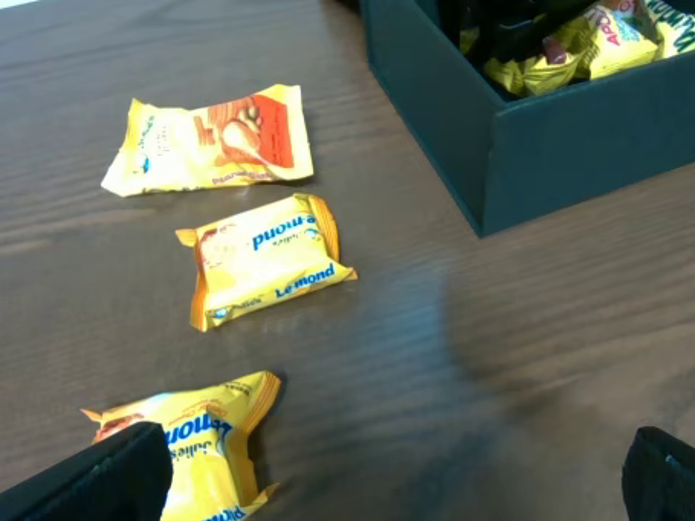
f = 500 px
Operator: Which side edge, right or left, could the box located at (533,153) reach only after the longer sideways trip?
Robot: left
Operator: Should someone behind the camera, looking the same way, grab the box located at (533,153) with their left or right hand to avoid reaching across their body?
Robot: right
